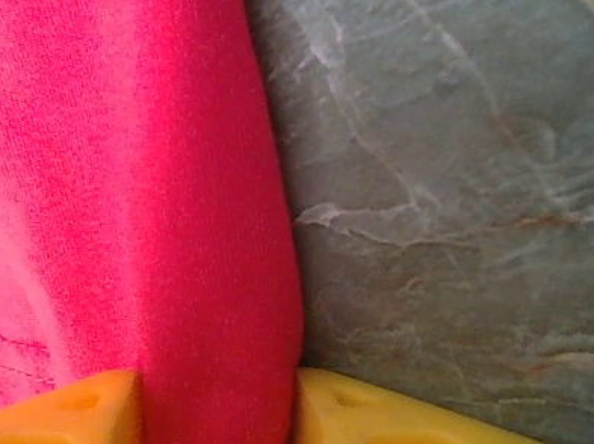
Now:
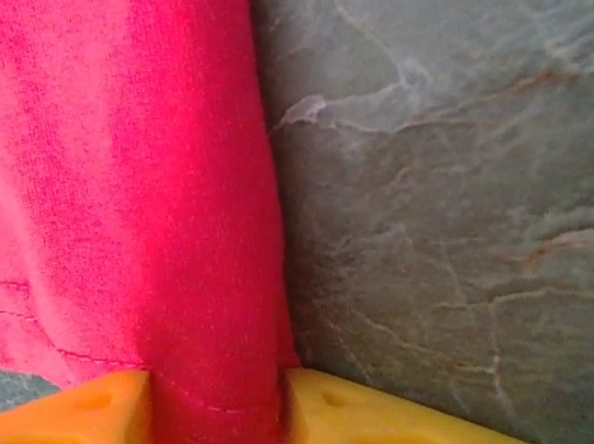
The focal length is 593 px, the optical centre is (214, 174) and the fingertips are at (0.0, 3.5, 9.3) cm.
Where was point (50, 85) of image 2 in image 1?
[77, 183]
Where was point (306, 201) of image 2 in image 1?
[319, 294]
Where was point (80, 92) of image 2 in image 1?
[107, 193]
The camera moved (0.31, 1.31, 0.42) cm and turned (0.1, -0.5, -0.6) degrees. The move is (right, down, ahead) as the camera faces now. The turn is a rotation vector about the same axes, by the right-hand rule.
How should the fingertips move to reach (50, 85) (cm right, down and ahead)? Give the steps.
Match in image 1: (77, 183)
Lens distortion: small
Without the rotation = (77, 183) rotated by (-0.1, 0.5, 0.6) degrees = (82, 183)
Disparity in y = 183 - 85 = 98 px
Pixels from centre = 183 - 174 = 9 px
Depth = (focal length * move down - pixels from centre * move ahead) / disparity = (593 * 1.31 - 9 * 0.42) / 98 = (776.83 - 3.78) / 98 = 773.05 / 98 = 7.9 cm
Right of the camera = (x - centre x) * depth / focal length = (50 - 214) * 7.9 / 593 = -2.2 cm
Down from the camera = (y - centre y) * depth / focal length = (85 - 174) * 7.9 / 593 = -1.2 cm
Offset = (right, down, depth) - fingertips = (-2.2, -1.2, 7.9) - (0.0, 3.5, 9.3) = (-2.2, -4.7, -1.4) cm
Between the fingers? no
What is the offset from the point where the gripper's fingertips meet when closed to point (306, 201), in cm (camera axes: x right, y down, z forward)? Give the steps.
Match in image 1: (319, 294)
Lens distortion: small
Without the rotation = (319, 294) rotated by (-0.1, 0.5, 0.6) degrees = (323, 296)
Disparity in y = 296 - 201 = 95 px
Pixels from centre = 296 - 174 = 122 px
Depth = (focal length * move down - pixels from centre * move ahead) / disparity = (593 * 1.31 - 122 * 0.42) / 95 = (776.83 - 51.24) / 95 = 725.59 / 95 = 7.6 cm
Right of the camera = (x - centre x) * depth / focal length = (306 - 214) * 7.6 / 593 = 1.2 cm
Down from the camera = (y - centre y) * depth / focal length = (201 - 174) * 7.6 / 593 = 0.3 cm
Offset = (right, down, depth) - fingertips = (1.2, 0.3, 7.6) - (0.0, 3.5, 9.3) = (1.2, -3.2, -1.7) cm
Between the fingers? no
